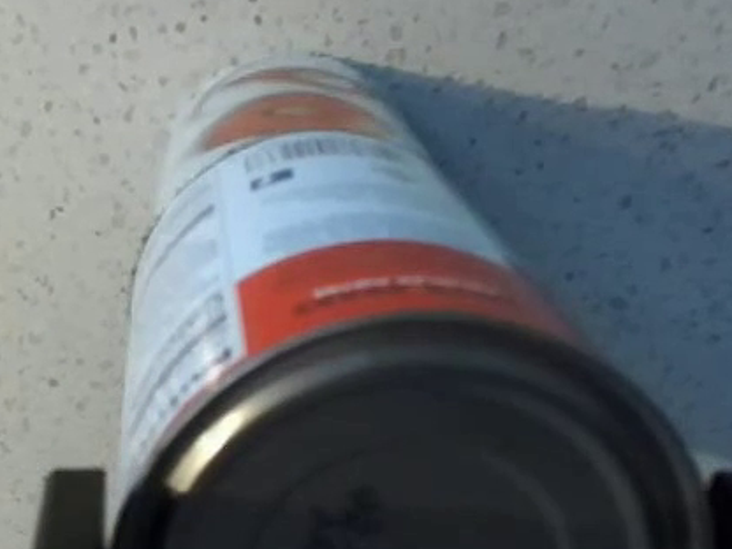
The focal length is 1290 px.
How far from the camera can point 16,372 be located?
0.373 metres

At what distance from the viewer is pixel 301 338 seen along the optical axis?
0.478ft

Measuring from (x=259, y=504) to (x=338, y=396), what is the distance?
0.016 meters

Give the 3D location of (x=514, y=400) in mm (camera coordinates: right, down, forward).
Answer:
(16, 14, 148)

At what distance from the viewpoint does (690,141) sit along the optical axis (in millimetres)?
375

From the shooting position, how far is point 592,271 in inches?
15.09

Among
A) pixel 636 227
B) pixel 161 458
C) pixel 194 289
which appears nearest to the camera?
pixel 161 458

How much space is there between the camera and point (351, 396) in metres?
0.145

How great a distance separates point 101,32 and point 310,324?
22.2cm

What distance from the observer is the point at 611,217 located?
0.379 m

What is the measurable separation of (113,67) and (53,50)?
0.055ft

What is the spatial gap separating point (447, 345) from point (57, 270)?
24.1cm

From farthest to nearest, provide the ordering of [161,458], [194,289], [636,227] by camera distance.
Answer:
[636,227], [194,289], [161,458]

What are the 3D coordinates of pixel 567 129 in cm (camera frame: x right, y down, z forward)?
(5.3, -3.9, 37.0)

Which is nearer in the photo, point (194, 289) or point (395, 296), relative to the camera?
point (395, 296)

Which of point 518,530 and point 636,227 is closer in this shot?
point 518,530

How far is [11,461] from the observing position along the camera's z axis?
0.382 metres

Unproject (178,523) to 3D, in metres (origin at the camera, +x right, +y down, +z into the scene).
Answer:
(-0.021, 0.029, 0.145)

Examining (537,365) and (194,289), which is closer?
(537,365)

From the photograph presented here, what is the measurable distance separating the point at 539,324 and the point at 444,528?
26 millimetres

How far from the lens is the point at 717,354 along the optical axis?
1.297 ft

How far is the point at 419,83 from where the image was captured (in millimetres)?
362

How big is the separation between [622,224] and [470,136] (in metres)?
0.050
